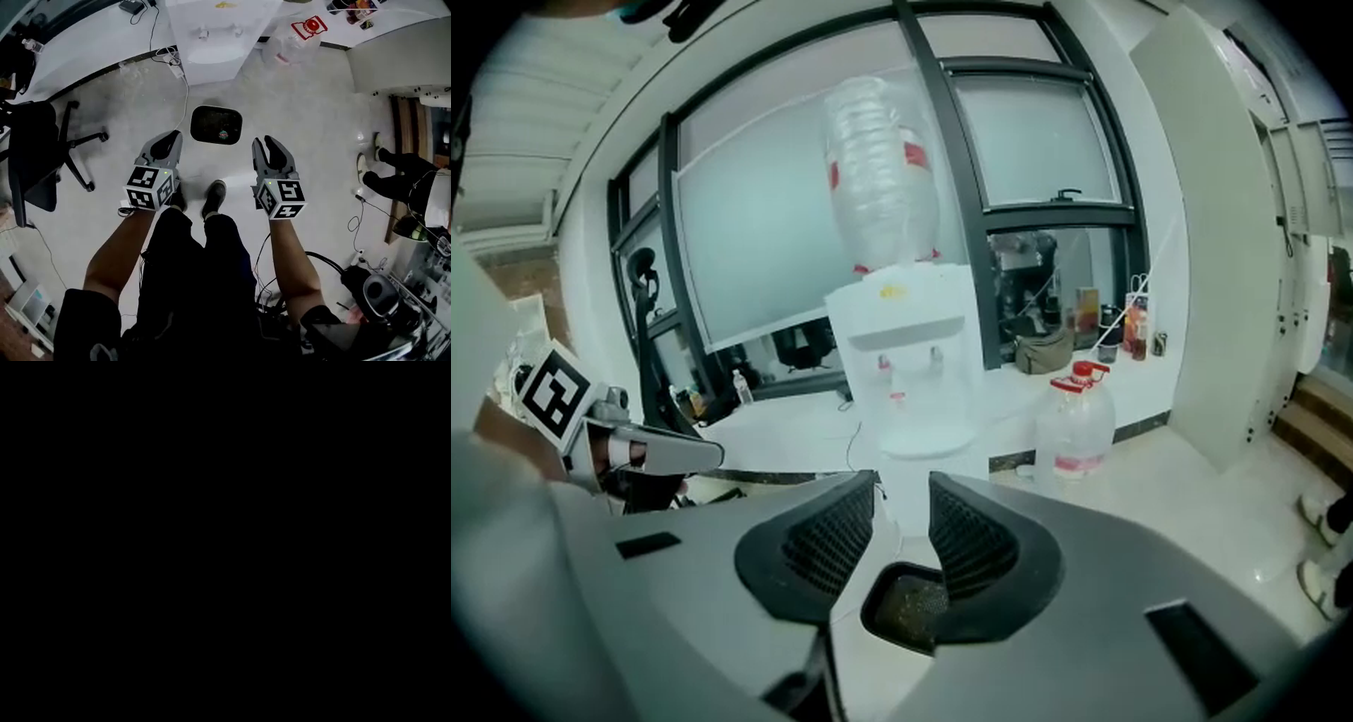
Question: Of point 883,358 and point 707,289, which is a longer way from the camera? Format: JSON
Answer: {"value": "point 707,289"}

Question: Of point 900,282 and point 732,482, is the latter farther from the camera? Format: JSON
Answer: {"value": true}

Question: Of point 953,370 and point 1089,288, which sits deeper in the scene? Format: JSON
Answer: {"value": "point 1089,288"}

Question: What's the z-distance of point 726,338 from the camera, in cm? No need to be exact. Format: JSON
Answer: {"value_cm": 121}

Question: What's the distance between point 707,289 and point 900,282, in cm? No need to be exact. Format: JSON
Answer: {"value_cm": 140}

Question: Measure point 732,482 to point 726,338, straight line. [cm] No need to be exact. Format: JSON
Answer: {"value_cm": 90}

